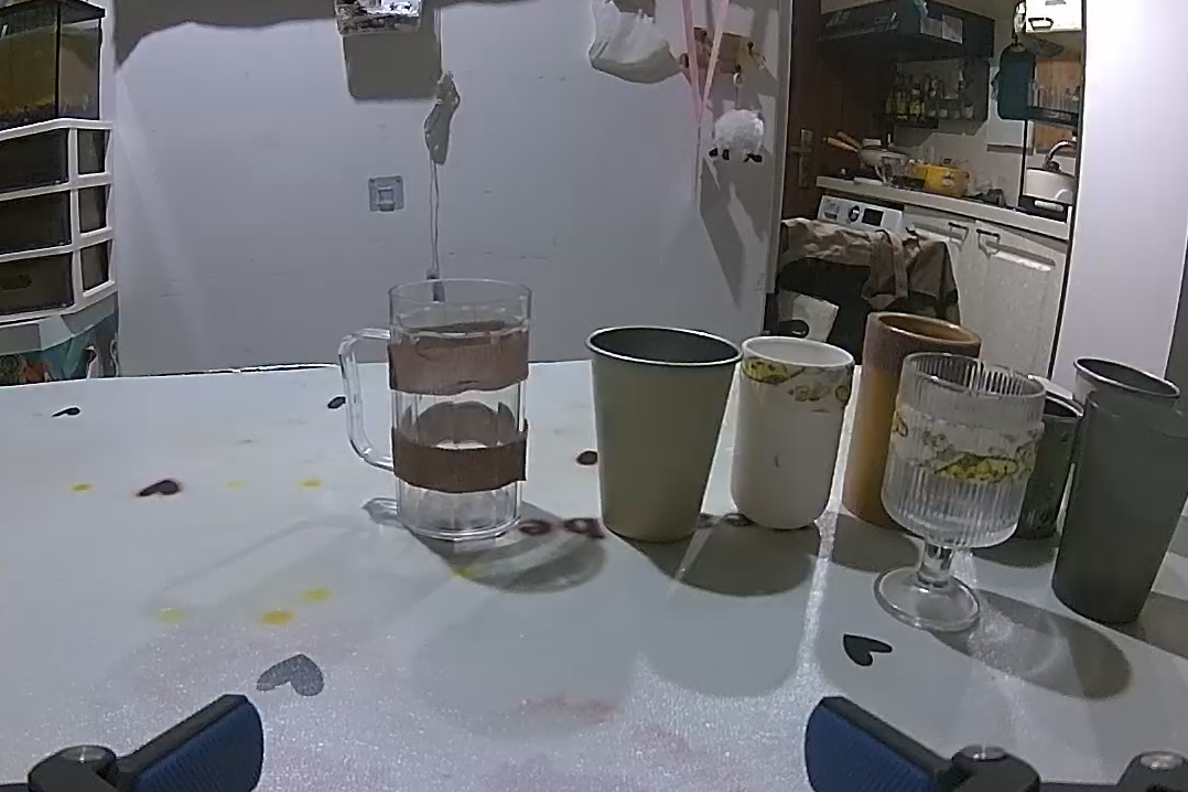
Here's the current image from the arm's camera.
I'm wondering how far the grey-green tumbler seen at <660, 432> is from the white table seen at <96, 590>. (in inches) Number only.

11.5

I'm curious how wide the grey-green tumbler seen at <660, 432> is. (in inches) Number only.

2.5

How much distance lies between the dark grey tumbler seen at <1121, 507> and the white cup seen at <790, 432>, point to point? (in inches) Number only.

7.2

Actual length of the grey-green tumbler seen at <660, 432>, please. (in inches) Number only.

4.7

